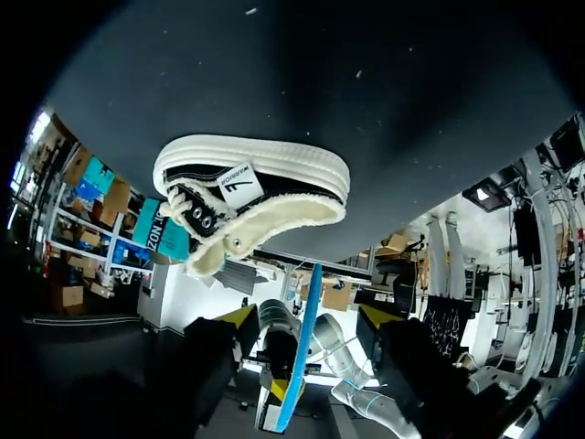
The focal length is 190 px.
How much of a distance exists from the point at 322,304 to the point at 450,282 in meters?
1.246

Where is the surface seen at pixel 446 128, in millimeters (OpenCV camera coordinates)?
(101, -75, 93)

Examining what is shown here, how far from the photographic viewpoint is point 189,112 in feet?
0.430

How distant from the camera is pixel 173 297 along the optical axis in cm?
336.3

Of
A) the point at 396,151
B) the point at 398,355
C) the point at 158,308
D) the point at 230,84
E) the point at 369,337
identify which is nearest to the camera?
the point at 398,355

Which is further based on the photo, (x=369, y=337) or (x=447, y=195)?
(x=447, y=195)

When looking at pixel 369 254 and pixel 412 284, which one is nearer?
pixel 369 254

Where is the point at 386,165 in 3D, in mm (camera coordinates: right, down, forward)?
(75, -63, 159)

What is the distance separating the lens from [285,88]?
0.339 feet

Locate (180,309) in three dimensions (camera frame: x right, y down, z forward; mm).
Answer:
(-2714, 1650, 3325)

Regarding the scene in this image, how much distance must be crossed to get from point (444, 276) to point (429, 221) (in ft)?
1.969

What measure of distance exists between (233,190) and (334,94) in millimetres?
111

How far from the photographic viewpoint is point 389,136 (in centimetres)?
12.5

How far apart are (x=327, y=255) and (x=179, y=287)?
4.069 m

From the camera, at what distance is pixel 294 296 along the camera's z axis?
179.3 cm

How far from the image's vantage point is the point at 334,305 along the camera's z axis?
178.5 cm

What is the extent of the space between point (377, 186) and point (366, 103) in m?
0.107

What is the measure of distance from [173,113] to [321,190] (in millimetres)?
172

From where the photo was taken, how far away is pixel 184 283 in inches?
134.36

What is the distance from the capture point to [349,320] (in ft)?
10.119

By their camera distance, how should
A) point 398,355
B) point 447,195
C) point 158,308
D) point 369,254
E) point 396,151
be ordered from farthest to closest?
point 158,308 → point 369,254 → point 447,195 → point 396,151 → point 398,355

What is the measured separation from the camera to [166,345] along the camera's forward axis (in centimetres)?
301.2

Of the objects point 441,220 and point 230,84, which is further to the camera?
point 441,220
